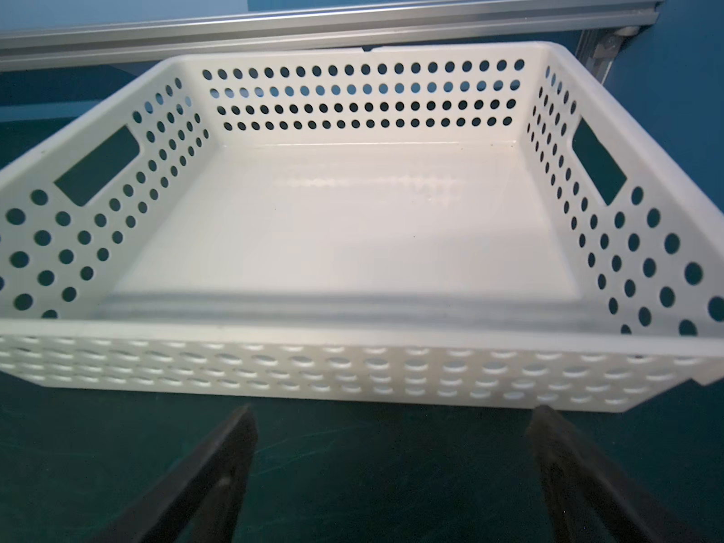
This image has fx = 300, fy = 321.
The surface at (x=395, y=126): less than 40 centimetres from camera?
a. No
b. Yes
b
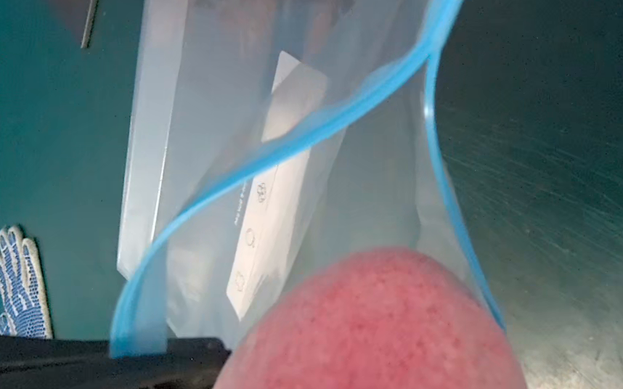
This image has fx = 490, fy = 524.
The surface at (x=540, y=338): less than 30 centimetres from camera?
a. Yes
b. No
a
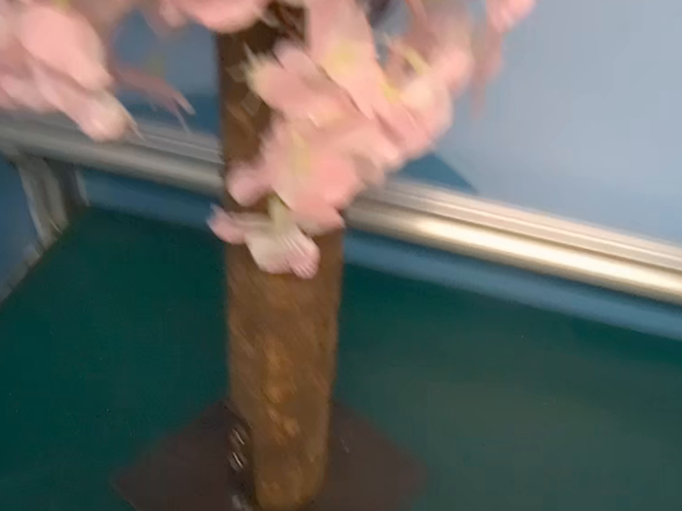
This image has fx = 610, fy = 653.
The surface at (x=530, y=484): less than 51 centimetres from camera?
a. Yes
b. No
a
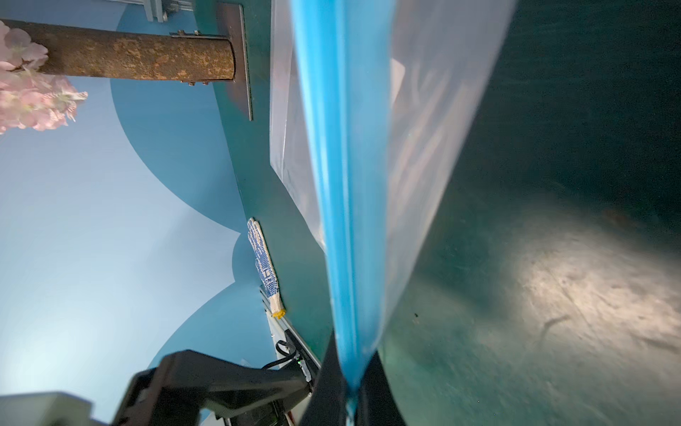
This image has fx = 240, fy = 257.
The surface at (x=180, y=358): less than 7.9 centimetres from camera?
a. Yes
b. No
b
